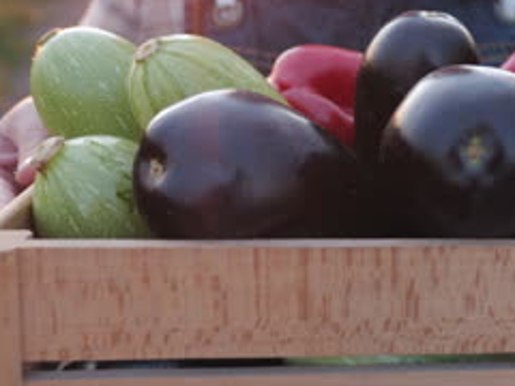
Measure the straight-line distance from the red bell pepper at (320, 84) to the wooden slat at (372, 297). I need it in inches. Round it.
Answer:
10 inches
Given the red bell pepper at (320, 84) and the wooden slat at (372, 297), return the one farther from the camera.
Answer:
the red bell pepper
